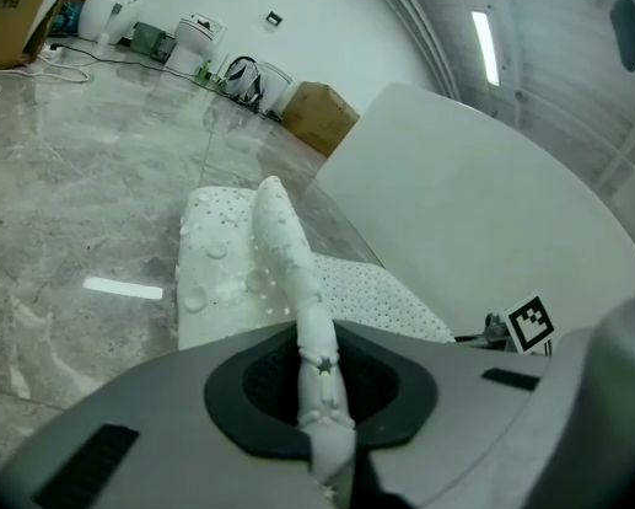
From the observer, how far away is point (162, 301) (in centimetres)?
13.6

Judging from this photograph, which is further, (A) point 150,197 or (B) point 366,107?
(B) point 366,107

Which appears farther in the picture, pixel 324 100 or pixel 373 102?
pixel 324 100

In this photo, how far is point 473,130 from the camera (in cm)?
37.1

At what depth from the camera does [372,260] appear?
54.8cm

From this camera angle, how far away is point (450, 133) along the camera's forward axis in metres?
0.42

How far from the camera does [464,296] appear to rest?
1.303 ft

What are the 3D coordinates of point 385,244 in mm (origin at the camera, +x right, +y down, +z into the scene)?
(213, -31, 568)

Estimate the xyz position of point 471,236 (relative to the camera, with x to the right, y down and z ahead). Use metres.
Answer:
(0.392, -0.036, 0.396)

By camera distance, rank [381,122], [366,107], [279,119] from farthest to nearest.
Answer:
1. [366,107]
2. [279,119]
3. [381,122]

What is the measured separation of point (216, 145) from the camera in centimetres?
41.2

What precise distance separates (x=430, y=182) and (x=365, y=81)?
117.19 inches

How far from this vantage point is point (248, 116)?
1033 mm

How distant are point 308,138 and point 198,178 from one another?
76.68 inches

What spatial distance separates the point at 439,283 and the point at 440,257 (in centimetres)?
6.9

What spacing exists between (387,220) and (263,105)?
1775 mm

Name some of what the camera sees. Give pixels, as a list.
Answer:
- mat [216,262]

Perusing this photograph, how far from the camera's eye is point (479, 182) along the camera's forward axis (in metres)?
0.38
